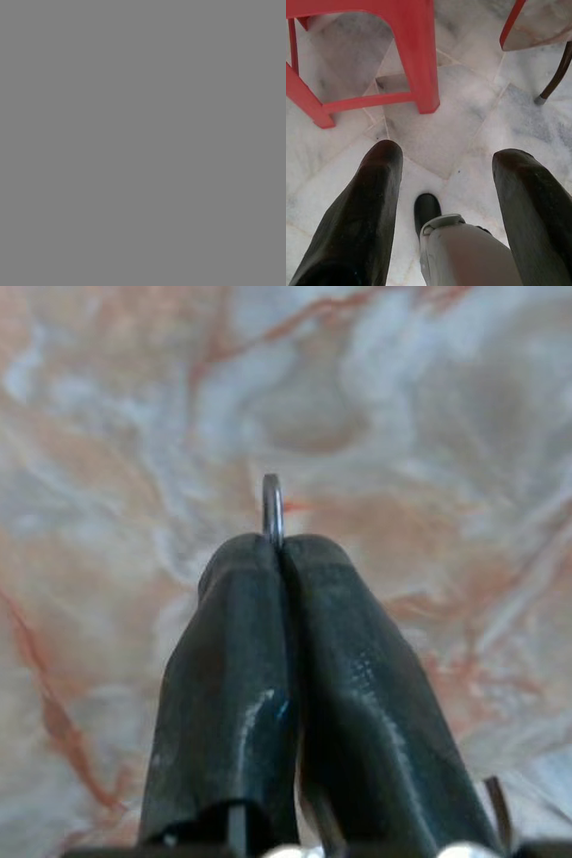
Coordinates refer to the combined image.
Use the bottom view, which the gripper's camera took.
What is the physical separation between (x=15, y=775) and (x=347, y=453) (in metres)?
0.297

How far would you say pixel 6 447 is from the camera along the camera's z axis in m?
0.207

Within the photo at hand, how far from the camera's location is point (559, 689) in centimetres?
55.8

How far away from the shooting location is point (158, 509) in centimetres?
25.0

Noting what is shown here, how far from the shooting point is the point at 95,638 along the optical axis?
277 millimetres

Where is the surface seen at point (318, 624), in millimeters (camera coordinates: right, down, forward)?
(4, 7, 65)

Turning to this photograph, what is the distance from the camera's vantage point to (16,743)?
0.295 meters

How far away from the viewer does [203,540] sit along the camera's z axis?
271 mm

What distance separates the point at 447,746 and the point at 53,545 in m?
0.227

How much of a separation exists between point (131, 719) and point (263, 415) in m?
0.218

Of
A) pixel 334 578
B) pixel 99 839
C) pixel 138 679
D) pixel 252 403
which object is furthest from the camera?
pixel 99 839

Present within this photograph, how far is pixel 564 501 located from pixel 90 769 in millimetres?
403

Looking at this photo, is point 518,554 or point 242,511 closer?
point 242,511

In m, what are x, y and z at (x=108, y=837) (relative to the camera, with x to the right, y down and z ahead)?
(-0.145, 0.218, 0.386)

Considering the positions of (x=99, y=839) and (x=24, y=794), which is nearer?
(x=24, y=794)

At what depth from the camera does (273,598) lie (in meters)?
0.068

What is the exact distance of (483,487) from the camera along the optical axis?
0.335 metres

